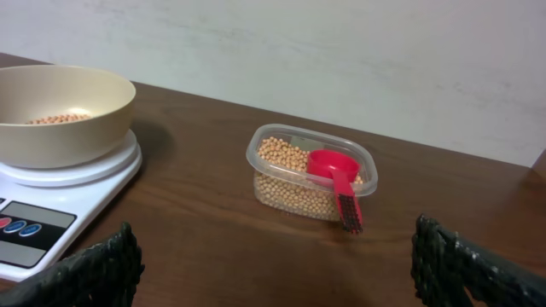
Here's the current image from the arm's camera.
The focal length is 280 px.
Align with the red scoop: left or right?
right
Lateral offset, tool tip to the scale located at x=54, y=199 in millimeters? Positive means right.
-217
Please estimate the fingertips' distance from the bowl located at x=46, y=90. [millimeters]
399
How big is the sideways gap from the hand to the blue MODE button located at x=32, y=228, and which way in millimeters? Count right as positive.
-214
